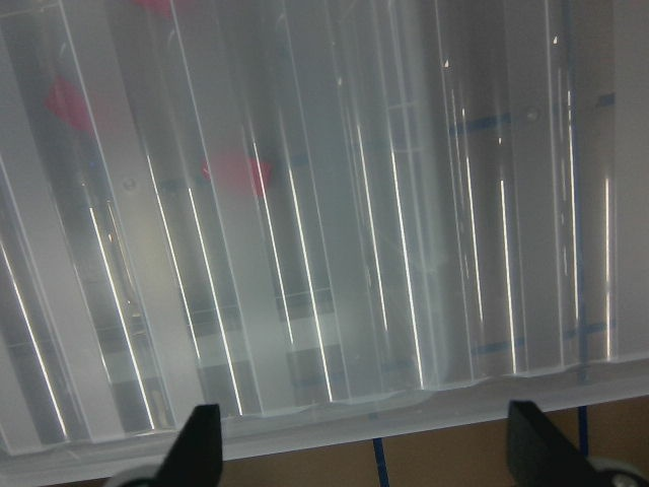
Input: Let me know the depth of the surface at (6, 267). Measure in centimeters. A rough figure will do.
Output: around 30 cm
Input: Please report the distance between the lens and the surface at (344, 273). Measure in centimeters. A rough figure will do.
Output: around 31 cm
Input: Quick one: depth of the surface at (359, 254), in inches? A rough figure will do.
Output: around 12 in
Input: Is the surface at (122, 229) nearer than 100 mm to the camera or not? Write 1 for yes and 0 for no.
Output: 0
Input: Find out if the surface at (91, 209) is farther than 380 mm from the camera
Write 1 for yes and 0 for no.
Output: 0
